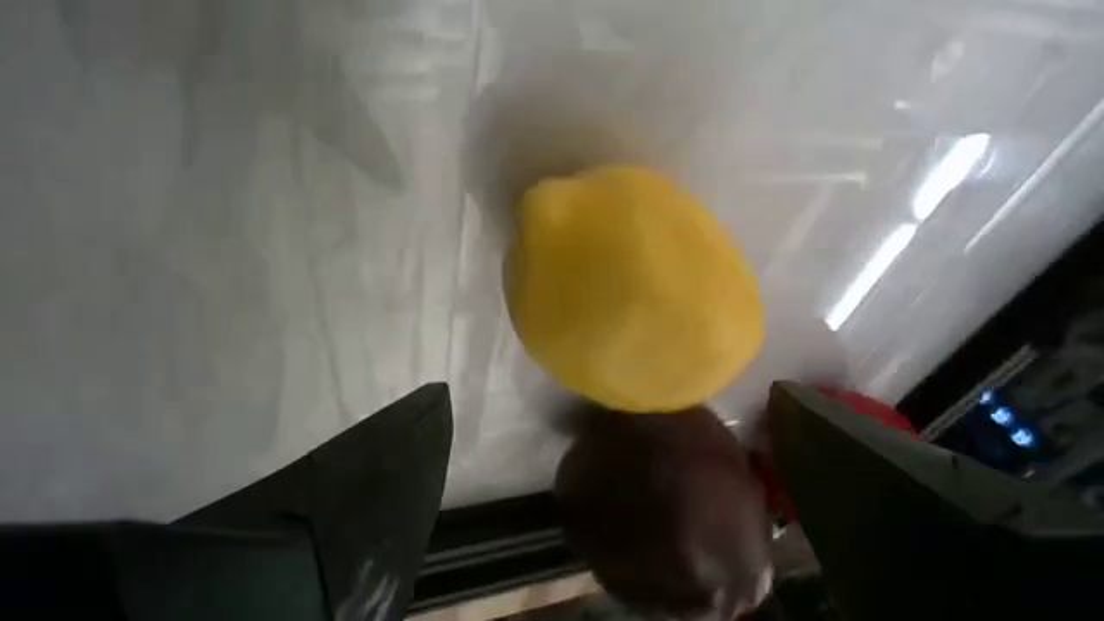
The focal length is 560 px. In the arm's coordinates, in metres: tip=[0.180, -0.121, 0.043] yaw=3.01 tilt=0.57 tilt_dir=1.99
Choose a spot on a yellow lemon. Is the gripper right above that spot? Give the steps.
Yellow lemon: pixel (635, 285)
Going straight down, the gripper lands at: (602, 383)
Offset right in the picture ≈ 0.007 m
Offset up in the picture ≈ 0.020 m
Picture right, in the arm's axes = (cos(yaw), sin(yaw)) = (cos(3.01), sin(3.01)) = (-0.991, 0.131)
Picture up, in the arm's axes = (-sin(yaw), cos(yaw)) = (-0.131, -0.991)
Move = offset right · picture right + offset up · picture up = 0.007 · (-0.991, 0.131) + 0.020 · (-0.131, -0.991) = (-0.010, -0.019) m
Goal = tip + move = (0.180, -0.121) + (-0.010, -0.019) = (0.170, -0.140) m
Length of the move = √((-0.010)² + (-0.019)²) = 0.021 m
Lined up (within 0.02 m)? 0.021 ≥ 0.02, so no
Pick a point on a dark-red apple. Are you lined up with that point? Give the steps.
Dark-red apple: pixel (664, 502)
Going straight down, the gripper lands at: (602, 383)
Offset right in the picture ≈ 0.025 m
Offset up in the picture ≈ -0.075 m
Picture right, in the arm's axes = (cos(yaw), sin(yaw)) = (cos(3.01), sin(3.01)) = (-0.991, 0.131)
Picture up, in the arm's axes = (-sin(yaw), cos(yaw)) = (-0.131, -0.991)
Move = offset right · picture right + offset up · picture up = 0.025 · (-0.991, 0.131) + (-0.075) · (-0.131, -0.991) = (-0.015, 0.078) m
Goal = tip + move = (0.180, -0.121) + (-0.015, 0.078) = (0.165, -0.043) m
Length of the move = √((-0.015)² + 0.078²) = 0.079 m
Lined up (within 0.02 m)? 0.079 ≥ 0.02, so no
